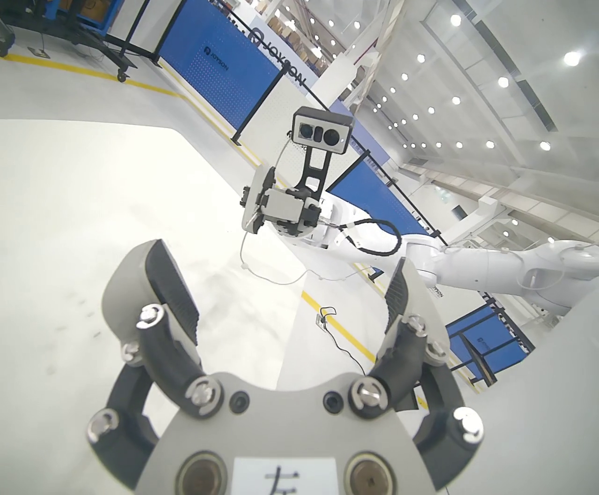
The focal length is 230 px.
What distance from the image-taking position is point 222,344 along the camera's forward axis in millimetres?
351

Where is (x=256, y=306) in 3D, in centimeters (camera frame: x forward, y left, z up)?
(45.8, 7.2, -12.1)

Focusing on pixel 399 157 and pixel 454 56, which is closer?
pixel 454 56

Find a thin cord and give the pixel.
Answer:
(261, 276)

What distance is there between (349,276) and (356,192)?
3.577 feet

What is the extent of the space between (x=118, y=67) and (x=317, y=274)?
2897mm

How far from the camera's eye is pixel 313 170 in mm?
307

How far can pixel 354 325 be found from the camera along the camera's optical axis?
7.183 feet

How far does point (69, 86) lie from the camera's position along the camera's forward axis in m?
1.426

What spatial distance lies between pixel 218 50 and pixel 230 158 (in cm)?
134.2

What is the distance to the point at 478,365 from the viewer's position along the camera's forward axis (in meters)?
1.486

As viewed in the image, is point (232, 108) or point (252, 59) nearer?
point (252, 59)

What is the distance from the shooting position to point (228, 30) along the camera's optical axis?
2.535m

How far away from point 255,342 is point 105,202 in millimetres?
339

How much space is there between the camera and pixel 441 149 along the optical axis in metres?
6.004

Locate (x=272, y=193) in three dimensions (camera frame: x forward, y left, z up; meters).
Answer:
(0.188, 0.016, 0.045)

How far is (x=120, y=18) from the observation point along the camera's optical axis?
6.766ft

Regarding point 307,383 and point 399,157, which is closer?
point 307,383
